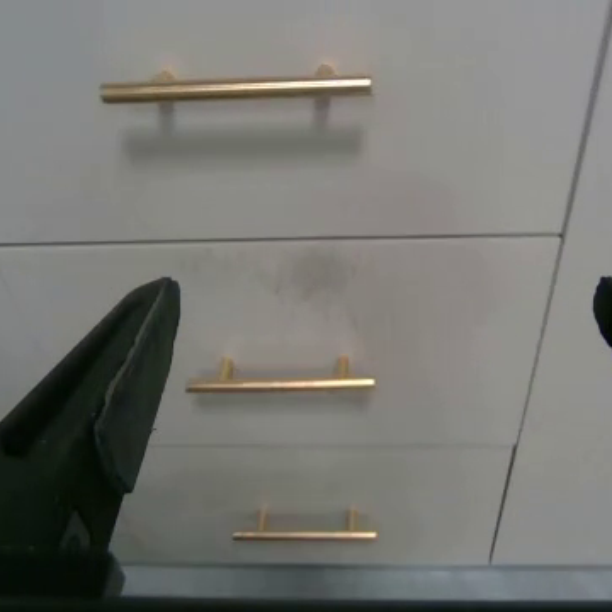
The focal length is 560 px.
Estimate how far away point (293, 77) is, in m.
0.327
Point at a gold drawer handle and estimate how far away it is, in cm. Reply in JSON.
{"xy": [323, 85], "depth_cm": 30.2}
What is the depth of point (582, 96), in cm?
33.2
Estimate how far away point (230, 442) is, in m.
0.559
